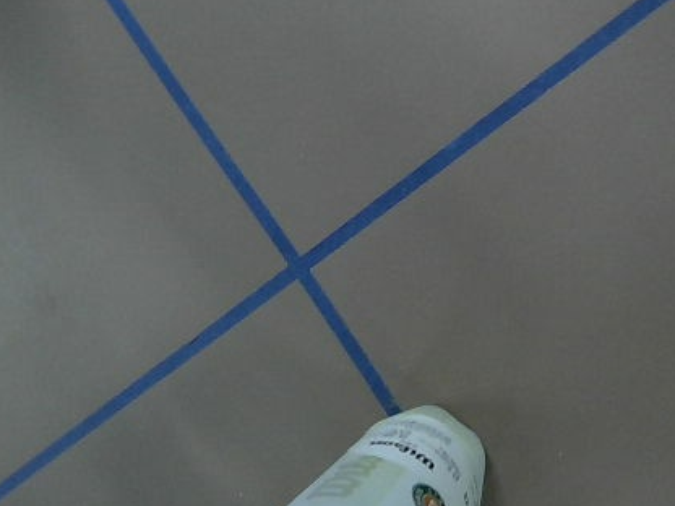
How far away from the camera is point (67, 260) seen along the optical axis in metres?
0.539

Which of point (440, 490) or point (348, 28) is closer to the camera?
point (440, 490)

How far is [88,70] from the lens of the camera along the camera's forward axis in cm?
51.9

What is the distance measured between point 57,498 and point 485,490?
320 millimetres

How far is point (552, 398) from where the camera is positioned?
421 millimetres

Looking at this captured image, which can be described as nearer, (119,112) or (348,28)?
(348,28)

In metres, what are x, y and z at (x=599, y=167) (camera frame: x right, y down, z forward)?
(0.143, -0.046, 0.402)

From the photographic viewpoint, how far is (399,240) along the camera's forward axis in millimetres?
447

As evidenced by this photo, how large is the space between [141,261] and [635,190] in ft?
1.047

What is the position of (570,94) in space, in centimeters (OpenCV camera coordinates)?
(12.8, -8.7, 40.5)

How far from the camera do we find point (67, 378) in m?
0.548

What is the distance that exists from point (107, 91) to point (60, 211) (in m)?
0.092

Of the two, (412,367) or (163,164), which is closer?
(412,367)

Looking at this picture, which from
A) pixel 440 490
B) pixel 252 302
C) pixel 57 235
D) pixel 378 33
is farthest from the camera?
pixel 57 235

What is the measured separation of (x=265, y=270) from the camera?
1.582 feet

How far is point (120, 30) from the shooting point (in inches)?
19.95

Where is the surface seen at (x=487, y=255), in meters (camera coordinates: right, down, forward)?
(0.087, 0.001, 0.428)

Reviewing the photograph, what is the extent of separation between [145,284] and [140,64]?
148mm

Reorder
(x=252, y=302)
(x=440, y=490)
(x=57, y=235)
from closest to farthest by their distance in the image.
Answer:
(x=440, y=490)
(x=252, y=302)
(x=57, y=235)

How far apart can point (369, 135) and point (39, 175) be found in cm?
24.8

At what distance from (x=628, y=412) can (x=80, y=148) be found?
0.394m

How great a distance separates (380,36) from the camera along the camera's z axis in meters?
0.441

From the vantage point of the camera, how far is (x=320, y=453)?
47.9cm
